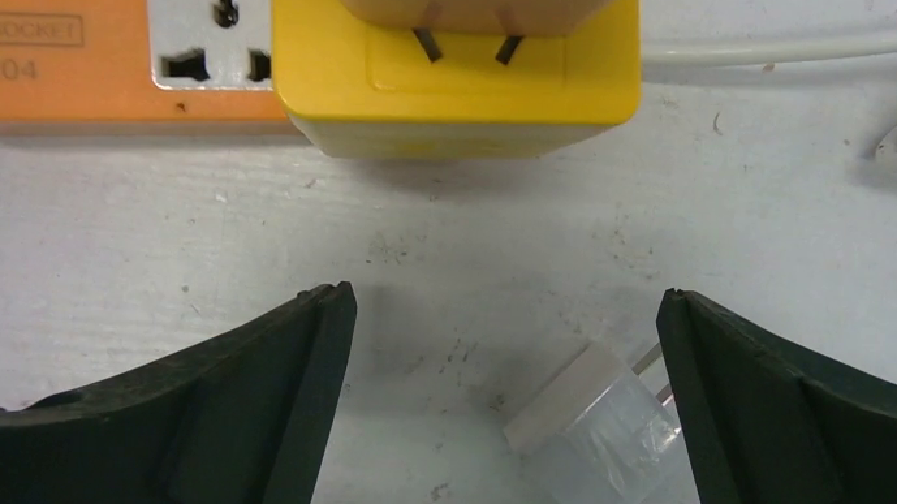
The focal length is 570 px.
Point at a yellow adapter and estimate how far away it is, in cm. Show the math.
Pixel: (464, 91)
Edges: (273, 35), (640, 42)
Size in pixels = √((640 − 273)² + (42 − 35)²) = 367 px
Actual size ≈ 5.8 cm
Depth = focal length × actual size ÷ size in pixels = 570 × 5.8 ÷ 367 = 9.0 cm
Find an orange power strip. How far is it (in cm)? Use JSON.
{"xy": [99, 46], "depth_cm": 12.9}
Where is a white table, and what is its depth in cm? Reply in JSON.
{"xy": [802, 254], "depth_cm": 20.6}
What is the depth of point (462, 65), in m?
0.089
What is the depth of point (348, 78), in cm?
8.5
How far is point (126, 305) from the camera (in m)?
0.160
